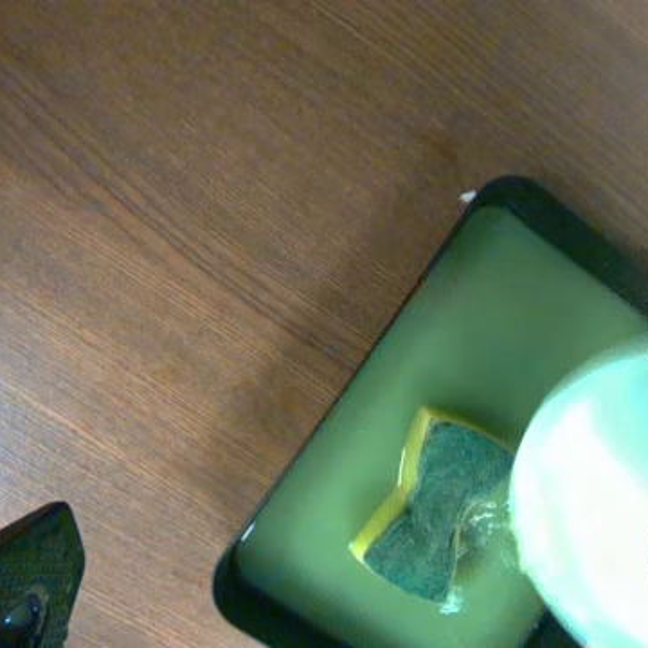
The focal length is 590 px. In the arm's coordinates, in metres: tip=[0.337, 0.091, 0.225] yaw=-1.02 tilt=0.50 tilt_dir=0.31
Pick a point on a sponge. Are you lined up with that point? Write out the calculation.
Sponge: at (420, 533)
Spot straight below the gripper: (316, 397)
Error right in the image ≈ 0.056 m
Error up in the image ≈ -0.072 m
Image right, in the arm's axes = (cos(yaw), sin(yaw)) = (cos(-1.02), sin(-1.02)) = (0.523, -0.852)
Image up, in the arm's axes = (-sin(yaw), cos(yaw)) = (0.852, 0.523)
Move = error right × image right + error up × image up = 0.056 × (0.523, -0.852) + (-0.072) × (0.852, 0.523) = (-0.032, -0.085) m
New position = tip + move = (0.337, 0.091) + (-0.032, -0.085) = (0.305, 0.006) m
Distance to move = √((-0.032)² + (-0.085)²) = 0.091 m
Lined up (within 0.02 m)? 0.091 ≥ 0.02, so no
